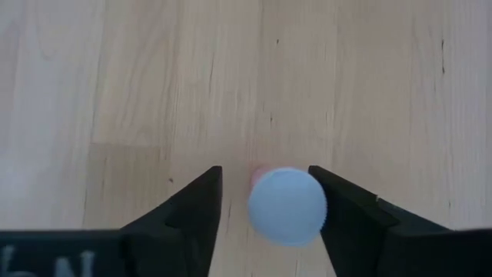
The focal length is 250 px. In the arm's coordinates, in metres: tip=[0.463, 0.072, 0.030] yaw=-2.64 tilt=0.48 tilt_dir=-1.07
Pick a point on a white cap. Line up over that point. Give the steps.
White cap: at (287, 205)
Where the gripper would land: (269, 179)
Offset right in the image ≈ 0.003 m
Offset up in the image ≈ -0.007 m
Image right, in the arm's axes = (cos(yaw), sin(yaw)) = (cos(-2.64), sin(-2.64)) = (-0.877, -0.481)
Image up, in the arm's axes = (-sin(yaw), cos(yaw)) = (0.481, -0.877)
Move = offset right × image right + offset up × image up = 0.003 × (-0.877, -0.481) + (-0.007) × (0.481, -0.877) = (-0.006, 0.005) m
Goal = tip + move = (0.463, 0.072) + (-0.006, 0.005) = (0.457, 0.077) m
Distance to move = √((-0.006)² + 0.005²) = 0.008 m
Lined up before the move (within 0.02 m)? 0.008 < 0.02, so yes
